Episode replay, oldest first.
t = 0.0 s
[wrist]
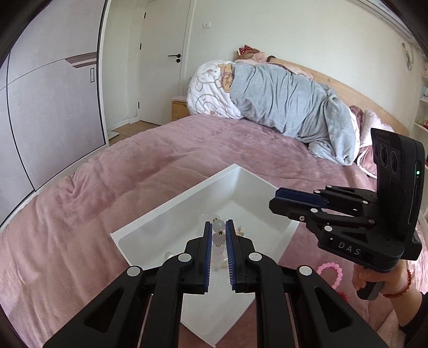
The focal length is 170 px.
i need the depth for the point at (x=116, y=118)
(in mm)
1973 millimetres

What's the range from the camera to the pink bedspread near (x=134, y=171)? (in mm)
407 millimetres

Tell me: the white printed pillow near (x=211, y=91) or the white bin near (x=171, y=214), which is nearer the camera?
the white bin

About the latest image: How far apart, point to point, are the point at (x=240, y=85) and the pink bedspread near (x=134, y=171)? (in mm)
760 millimetres

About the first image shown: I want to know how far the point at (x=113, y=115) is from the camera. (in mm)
1878 millimetres

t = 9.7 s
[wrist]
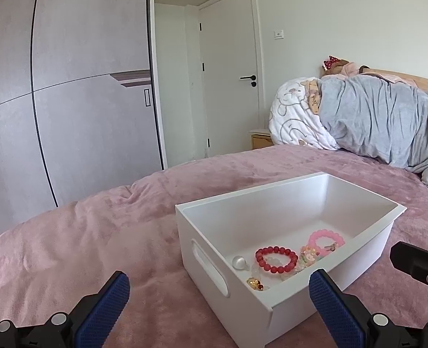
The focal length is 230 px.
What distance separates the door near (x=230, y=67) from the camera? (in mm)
2226 millimetres

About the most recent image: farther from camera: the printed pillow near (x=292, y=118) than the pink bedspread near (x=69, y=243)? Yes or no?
yes

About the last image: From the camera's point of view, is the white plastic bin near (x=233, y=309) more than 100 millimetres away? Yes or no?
yes

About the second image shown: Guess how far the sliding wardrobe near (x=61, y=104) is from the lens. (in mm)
1240 millimetres

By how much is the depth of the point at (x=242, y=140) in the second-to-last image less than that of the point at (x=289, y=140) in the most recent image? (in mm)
322 millimetres

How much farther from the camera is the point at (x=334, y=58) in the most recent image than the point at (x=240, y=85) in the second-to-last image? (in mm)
520 millimetres

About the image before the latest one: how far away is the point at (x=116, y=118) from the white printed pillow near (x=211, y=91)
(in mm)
1882 millimetres

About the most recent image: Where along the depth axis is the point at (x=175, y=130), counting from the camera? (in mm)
2561 millimetres

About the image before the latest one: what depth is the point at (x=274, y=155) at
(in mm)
670 millimetres

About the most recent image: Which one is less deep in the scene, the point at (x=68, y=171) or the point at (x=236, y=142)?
the point at (x=68, y=171)

